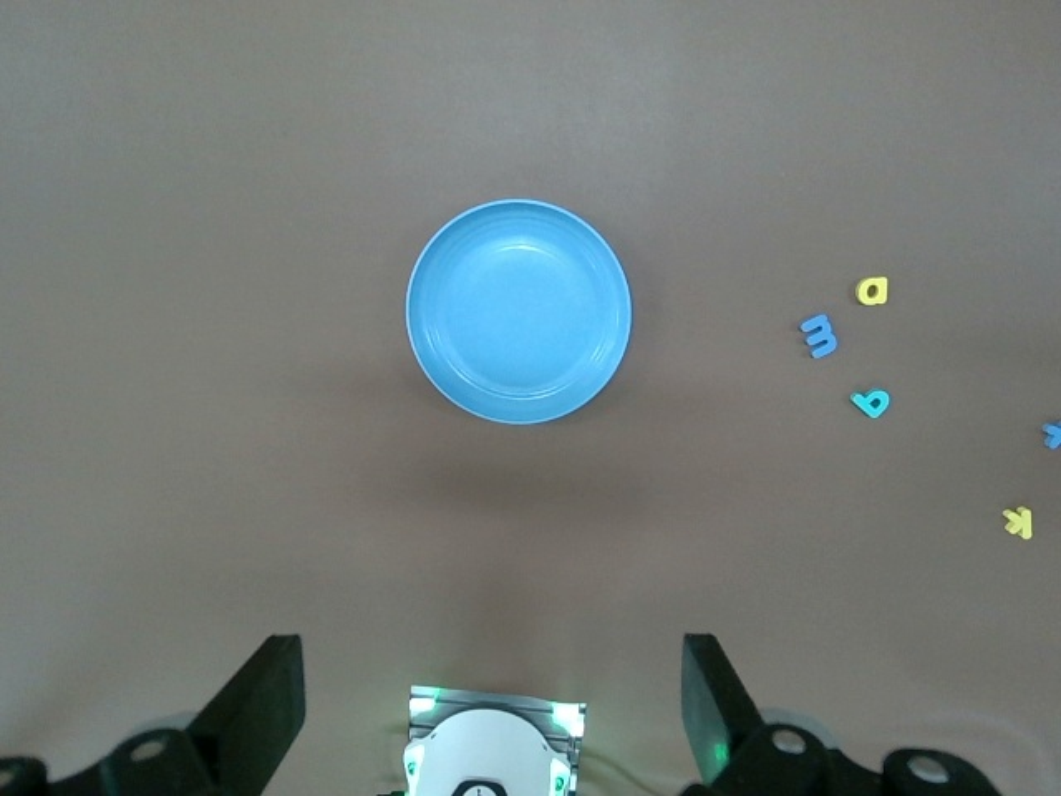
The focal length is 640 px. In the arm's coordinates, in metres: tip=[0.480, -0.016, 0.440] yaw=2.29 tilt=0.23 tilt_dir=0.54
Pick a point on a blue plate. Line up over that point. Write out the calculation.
Blue plate: at (518, 302)
Going straight down, the gripper lands at: (543, 324)
Error right in the picture: about -0.023 m
Error up in the picture: about 0.020 m
Picture right, in the arm's axes = (cos(yaw), sin(yaw)) = (cos(2.29), sin(2.29)) = (-0.659, 0.752)
Picture up, in the arm's axes = (-sin(yaw), cos(yaw)) = (-0.752, -0.659)
Move = error right * picture right + error up * picture up = -0.023 * (-0.659, 0.752) + 0.020 * (-0.752, -0.659) = (0.000, -0.030) m
Goal = tip + move = (0.480, -0.016) + (0.000, -0.030) = (0.480, -0.046) m
Distance to move = sqrt(0.000^2 + (-0.030)^2) = 0.030 m
Lined up before the move (within 0.02 m)? 0.030 >= 0.02, so no
